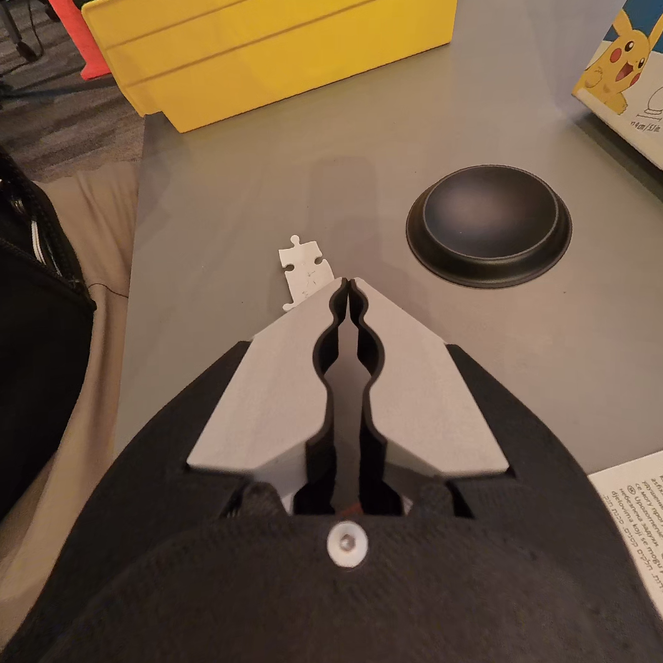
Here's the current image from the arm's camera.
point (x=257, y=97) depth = 29 centimetres
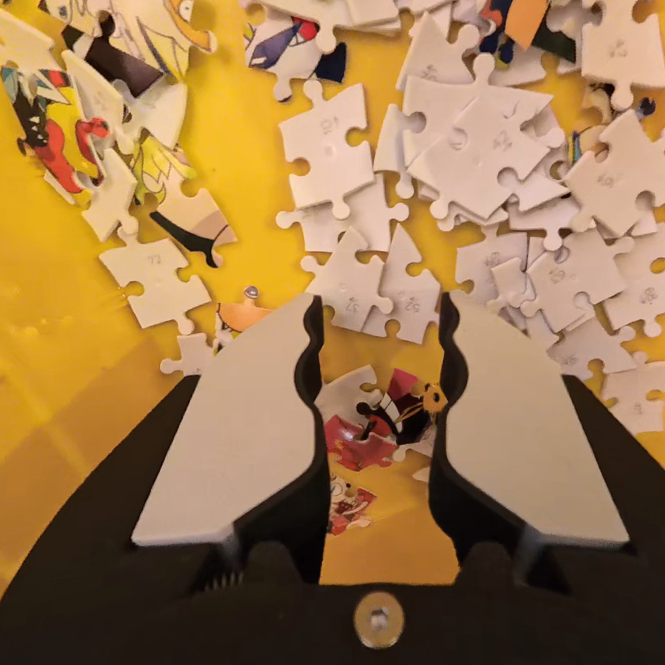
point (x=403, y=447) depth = 17 centimetres
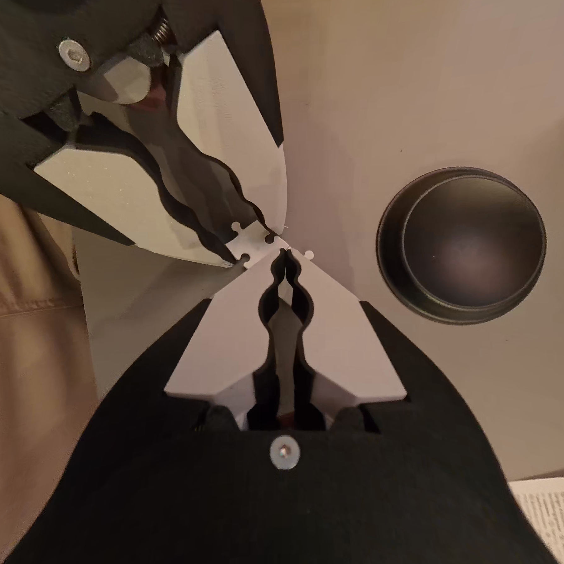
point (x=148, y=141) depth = 17 centimetres
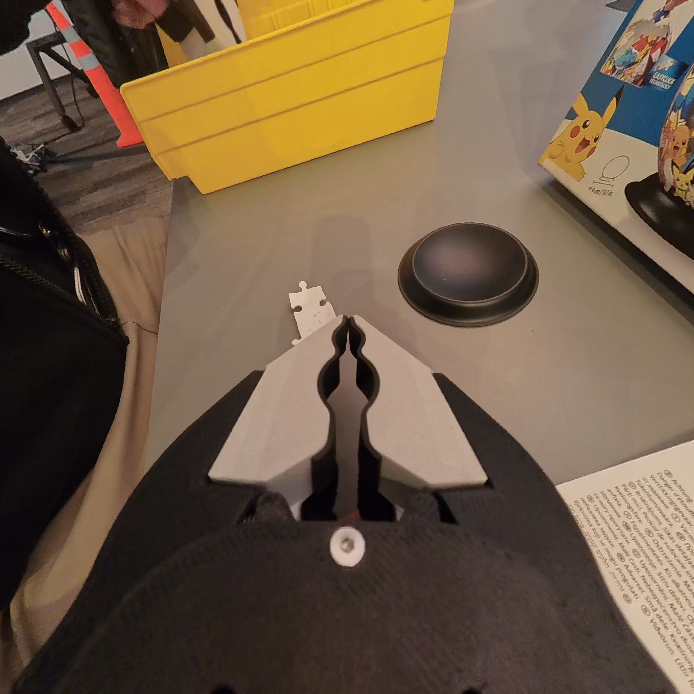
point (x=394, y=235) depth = 24 centimetres
